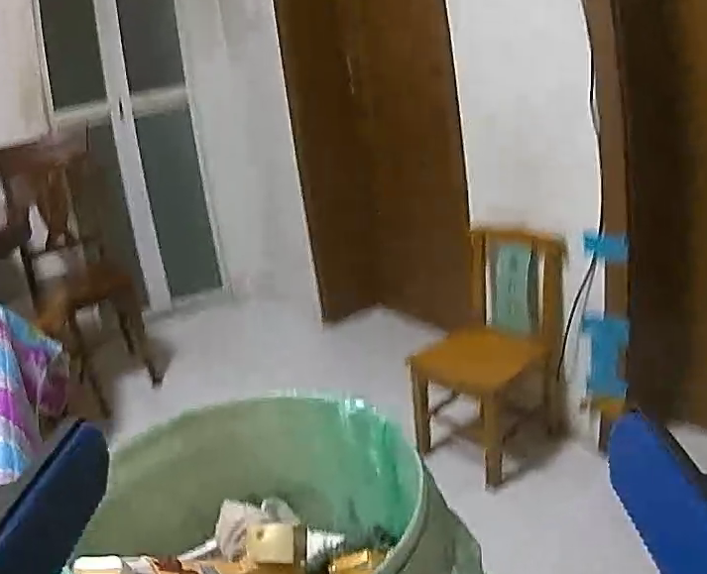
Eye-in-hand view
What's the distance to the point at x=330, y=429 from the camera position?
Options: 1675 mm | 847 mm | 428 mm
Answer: 428 mm
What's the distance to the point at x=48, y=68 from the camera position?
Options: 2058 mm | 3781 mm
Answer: 2058 mm
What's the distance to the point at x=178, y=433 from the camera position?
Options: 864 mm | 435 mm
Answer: 435 mm
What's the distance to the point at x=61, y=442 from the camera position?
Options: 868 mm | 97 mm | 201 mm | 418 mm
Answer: 97 mm
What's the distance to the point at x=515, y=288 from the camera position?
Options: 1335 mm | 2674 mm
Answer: 1335 mm
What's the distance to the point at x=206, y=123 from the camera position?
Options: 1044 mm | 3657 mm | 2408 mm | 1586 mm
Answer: 2408 mm
